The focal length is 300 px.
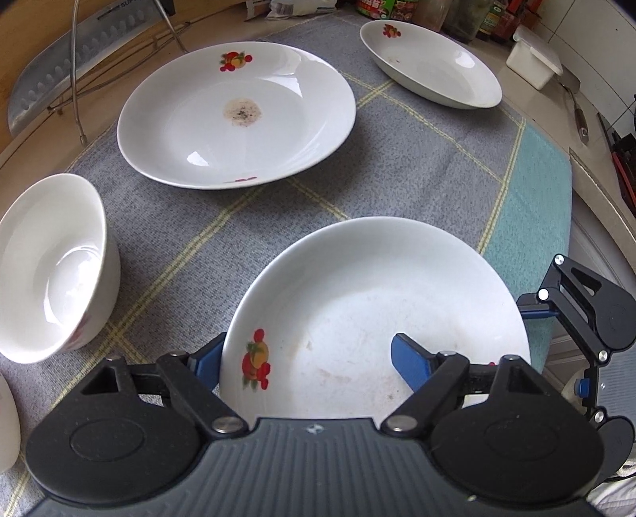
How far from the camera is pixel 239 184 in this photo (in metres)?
0.156

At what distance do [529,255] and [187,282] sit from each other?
10.74 inches

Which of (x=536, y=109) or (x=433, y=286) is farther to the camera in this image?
(x=536, y=109)

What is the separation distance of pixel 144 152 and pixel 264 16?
313mm

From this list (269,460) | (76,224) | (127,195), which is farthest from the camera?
(127,195)

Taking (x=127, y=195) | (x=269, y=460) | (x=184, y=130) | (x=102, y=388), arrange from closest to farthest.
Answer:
(x=269, y=460)
(x=102, y=388)
(x=127, y=195)
(x=184, y=130)

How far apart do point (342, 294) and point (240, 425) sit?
10.7cm

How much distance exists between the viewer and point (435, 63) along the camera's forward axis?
0.301 meters

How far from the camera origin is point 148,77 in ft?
0.609

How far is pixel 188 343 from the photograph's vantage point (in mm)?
155

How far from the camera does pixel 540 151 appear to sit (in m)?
0.278

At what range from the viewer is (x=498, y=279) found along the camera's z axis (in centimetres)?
15.0

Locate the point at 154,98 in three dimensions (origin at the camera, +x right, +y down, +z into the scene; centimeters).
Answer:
(-13.4, -14.1, 19.2)

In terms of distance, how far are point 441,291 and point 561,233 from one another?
0.668ft

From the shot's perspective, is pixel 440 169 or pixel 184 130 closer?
pixel 184 130

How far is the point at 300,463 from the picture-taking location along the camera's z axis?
0.161 feet

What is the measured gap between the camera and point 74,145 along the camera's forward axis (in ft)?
0.632

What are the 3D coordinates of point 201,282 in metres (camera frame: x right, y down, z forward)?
(-0.068, 0.009, 0.169)

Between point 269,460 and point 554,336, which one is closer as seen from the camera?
point 269,460

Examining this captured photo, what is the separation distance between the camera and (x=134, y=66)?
238 millimetres

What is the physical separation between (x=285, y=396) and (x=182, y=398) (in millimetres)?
81

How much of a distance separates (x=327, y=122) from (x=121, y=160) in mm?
166

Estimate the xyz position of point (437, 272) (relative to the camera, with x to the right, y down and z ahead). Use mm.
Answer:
(73, 3, 165)
